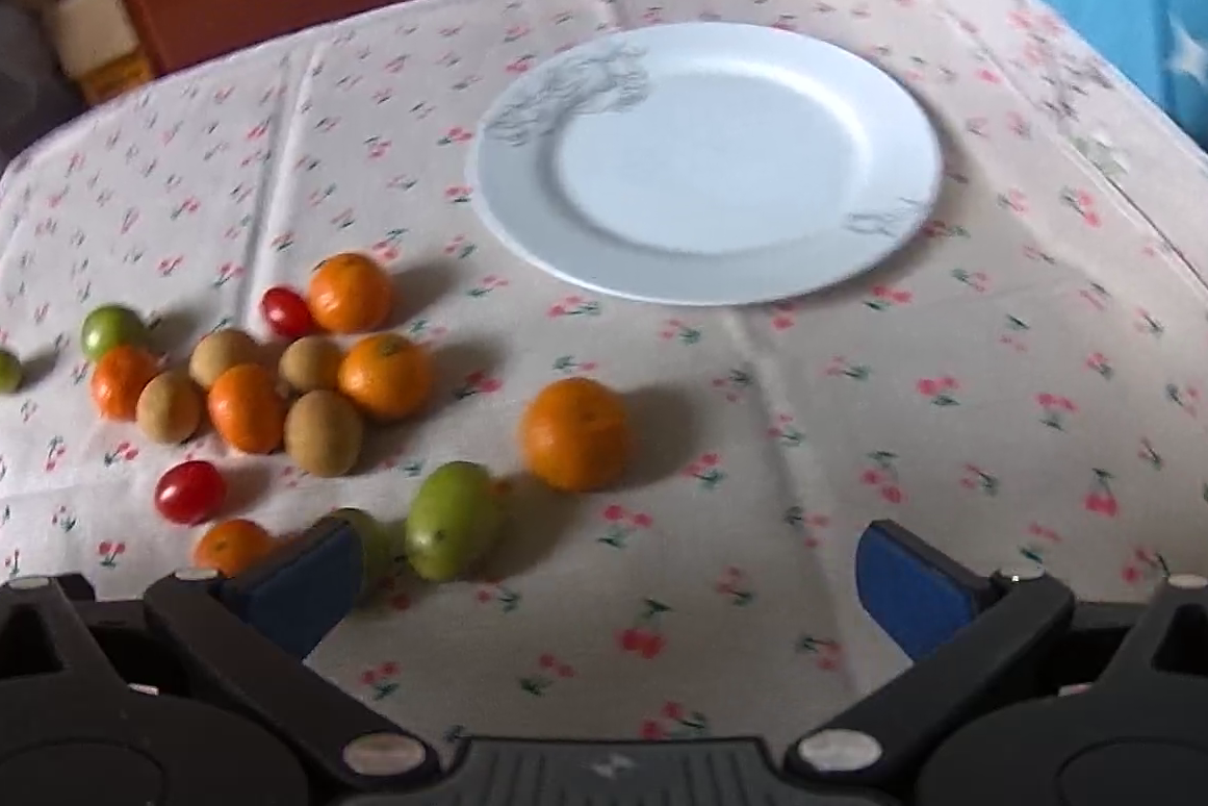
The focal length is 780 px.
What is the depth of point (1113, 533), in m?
0.206
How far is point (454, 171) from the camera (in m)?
0.358
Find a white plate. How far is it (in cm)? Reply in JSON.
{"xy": [675, 162], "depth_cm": 33.8}
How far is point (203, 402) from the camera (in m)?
0.279
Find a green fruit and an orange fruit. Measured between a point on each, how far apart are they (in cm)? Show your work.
Green fruit: pixel (456, 515), depth ≈ 21.8 cm
Orange fruit: pixel (571, 435), depth ≈ 22.9 cm
Offset across the image ≈ 4.0 cm
Depth offset = 22.9 - 21.8 = 1.1 cm
Straight-line distance = √(offset across the image² + depth offset²) = √(4.0² + 1.1²) = 4.1 cm
